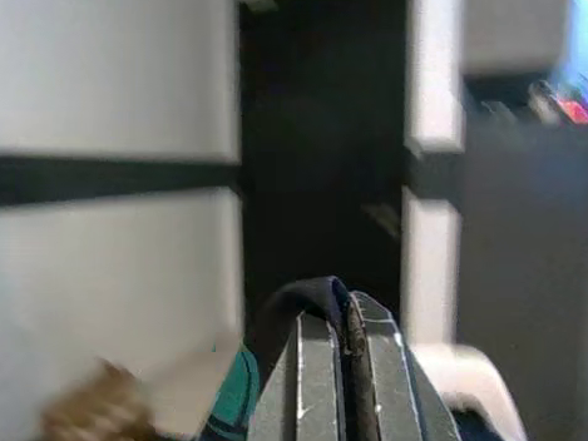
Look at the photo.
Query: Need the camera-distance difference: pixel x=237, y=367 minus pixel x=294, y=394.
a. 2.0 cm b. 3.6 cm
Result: a. 2.0 cm
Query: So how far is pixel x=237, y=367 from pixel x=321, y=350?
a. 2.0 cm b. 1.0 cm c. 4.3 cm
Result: a. 2.0 cm
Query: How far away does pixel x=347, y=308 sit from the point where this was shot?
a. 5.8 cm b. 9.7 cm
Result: b. 9.7 cm
